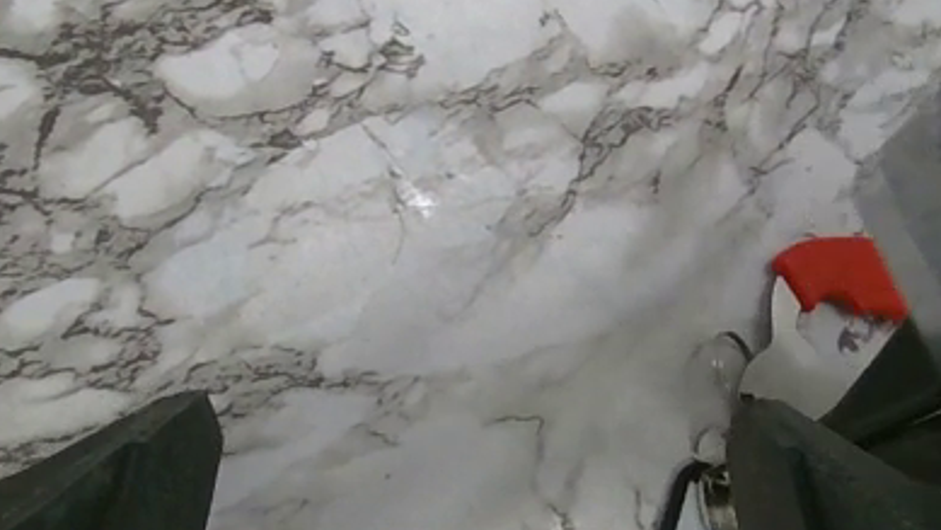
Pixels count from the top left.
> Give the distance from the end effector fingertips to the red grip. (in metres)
0.198 m
